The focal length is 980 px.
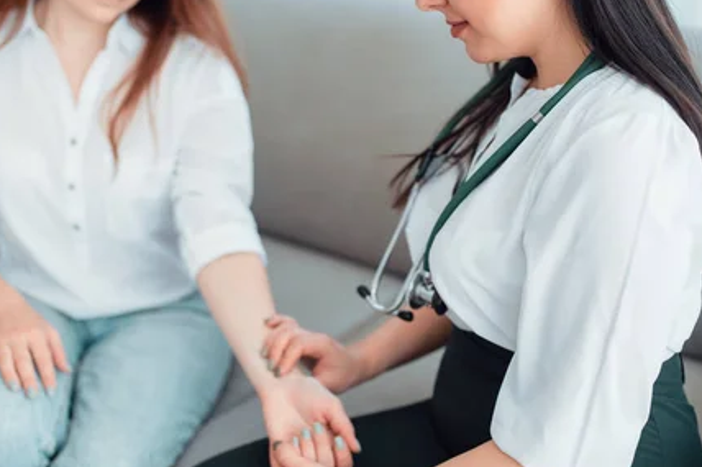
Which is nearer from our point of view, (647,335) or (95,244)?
(647,335)

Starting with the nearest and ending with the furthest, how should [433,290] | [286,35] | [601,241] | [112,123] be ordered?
[601,241] → [433,290] → [112,123] → [286,35]

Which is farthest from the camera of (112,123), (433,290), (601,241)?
(112,123)

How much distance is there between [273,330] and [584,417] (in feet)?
1.73

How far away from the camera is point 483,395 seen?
1019 mm

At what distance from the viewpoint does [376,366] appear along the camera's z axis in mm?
1248

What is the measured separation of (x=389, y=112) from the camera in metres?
1.70

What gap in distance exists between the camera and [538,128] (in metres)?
0.90

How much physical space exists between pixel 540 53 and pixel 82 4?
2.22 feet

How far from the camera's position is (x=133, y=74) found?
1397 millimetres

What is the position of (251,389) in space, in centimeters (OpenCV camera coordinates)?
(-14, 22, 140)

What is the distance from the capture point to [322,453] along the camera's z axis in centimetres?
104

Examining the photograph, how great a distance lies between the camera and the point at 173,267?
147 cm

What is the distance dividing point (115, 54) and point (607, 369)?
908mm

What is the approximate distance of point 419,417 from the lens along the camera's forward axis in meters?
1.17

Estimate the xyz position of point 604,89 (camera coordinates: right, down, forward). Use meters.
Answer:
(0.22, -0.13, 0.86)

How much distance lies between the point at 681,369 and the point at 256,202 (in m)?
1.05

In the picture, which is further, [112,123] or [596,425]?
[112,123]

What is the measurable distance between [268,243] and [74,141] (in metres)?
0.59

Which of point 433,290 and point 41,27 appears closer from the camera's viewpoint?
point 433,290

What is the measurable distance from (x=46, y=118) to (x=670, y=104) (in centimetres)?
89

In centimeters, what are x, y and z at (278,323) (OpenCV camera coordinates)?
(-9, 12, 126)

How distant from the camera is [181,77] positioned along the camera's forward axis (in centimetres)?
141
